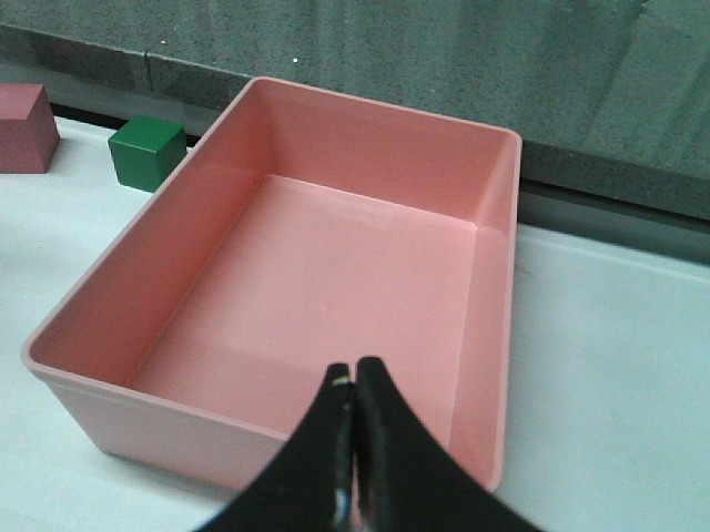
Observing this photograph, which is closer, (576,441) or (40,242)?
(576,441)

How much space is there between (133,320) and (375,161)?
26.1 centimetres

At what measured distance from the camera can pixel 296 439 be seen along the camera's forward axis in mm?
82

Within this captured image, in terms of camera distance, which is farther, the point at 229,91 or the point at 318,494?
the point at 229,91

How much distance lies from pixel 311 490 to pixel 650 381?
1.425 feet

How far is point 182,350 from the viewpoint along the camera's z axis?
15.53 inches

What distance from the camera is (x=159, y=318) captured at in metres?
0.396

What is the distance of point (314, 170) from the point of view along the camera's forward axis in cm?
53.9

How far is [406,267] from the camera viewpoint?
480 mm

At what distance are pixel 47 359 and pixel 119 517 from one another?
10.4cm

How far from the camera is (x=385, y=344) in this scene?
419 millimetres

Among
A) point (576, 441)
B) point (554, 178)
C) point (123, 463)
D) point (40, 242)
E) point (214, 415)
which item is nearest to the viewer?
point (214, 415)

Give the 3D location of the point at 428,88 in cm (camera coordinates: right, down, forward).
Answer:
(7.5, -16.1, 53.4)

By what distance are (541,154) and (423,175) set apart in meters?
0.106

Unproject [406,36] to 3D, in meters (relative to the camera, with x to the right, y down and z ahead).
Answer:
(0.062, -0.243, 0.615)

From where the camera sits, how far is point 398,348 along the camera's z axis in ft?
1.368

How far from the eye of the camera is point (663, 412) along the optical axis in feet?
1.339

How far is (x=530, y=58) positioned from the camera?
1.982 feet

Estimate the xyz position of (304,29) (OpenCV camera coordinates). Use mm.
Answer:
(-51, -243, 595)

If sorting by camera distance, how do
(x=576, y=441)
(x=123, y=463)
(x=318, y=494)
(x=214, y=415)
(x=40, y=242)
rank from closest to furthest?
(x=318, y=494) → (x=214, y=415) → (x=123, y=463) → (x=576, y=441) → (x=40, y=242)

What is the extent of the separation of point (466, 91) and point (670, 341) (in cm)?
28.8

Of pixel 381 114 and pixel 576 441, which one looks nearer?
pixel 576 441

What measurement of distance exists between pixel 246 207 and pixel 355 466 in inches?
17.11
